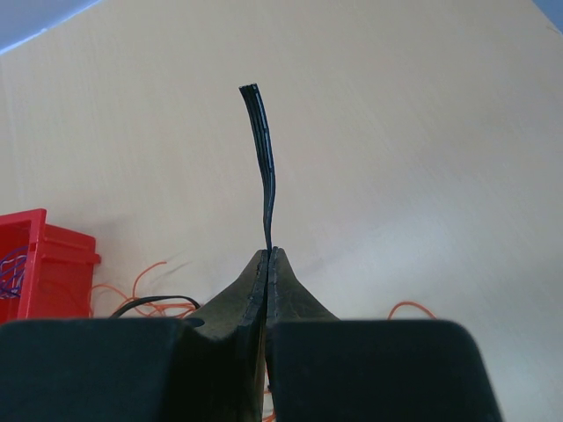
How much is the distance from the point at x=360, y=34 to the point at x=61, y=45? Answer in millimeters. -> 397
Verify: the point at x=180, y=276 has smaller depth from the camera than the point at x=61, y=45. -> yes
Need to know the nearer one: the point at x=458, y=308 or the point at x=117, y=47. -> point at x=458, y=308
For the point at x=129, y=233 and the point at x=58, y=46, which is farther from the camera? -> point at x=58, y=46
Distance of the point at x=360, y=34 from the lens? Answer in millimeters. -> 373
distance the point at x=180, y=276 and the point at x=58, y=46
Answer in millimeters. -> 377
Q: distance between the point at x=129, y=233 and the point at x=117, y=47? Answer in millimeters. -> 252
